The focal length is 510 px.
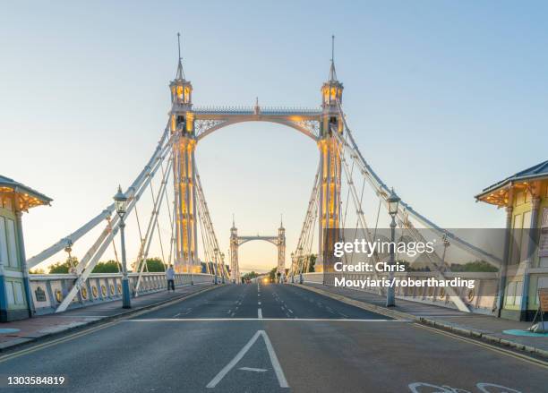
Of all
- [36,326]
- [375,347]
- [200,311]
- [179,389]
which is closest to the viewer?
[179,389]

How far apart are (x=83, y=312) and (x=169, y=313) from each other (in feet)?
10.8

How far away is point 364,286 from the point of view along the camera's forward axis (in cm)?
3741

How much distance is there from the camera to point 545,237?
15.3 m

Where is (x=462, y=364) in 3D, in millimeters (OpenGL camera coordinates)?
(3477, -3105, -9328)

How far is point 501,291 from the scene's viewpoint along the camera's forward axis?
16.9m

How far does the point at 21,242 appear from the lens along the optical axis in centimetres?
1761

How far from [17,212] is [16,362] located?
30.8 ft

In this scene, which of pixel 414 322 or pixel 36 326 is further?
pixel 414 322

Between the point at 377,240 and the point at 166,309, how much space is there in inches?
758

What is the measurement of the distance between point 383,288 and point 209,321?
57.1 feet

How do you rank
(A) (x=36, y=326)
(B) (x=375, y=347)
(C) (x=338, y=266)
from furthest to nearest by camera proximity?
(C) (x=338, y=266), (A) (x=36, y=326), (B) (x=375, y=347)

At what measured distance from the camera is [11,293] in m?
16.1

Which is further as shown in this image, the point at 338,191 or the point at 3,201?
the point at 338,191

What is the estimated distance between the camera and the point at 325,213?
56.3 metres

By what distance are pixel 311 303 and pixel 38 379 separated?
20.6 meters

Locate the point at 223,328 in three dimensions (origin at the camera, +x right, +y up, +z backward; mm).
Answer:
(-1487, -3896, -14867)

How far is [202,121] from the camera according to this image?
5869 centimetres

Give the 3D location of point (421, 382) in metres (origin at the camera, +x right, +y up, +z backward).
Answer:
(2.27, -2.87, -7.79)

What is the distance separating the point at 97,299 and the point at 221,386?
18489 millimetres

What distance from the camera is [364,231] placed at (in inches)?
1594

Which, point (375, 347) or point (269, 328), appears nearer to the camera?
point (375, 347)

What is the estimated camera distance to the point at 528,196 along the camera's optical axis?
16156mm
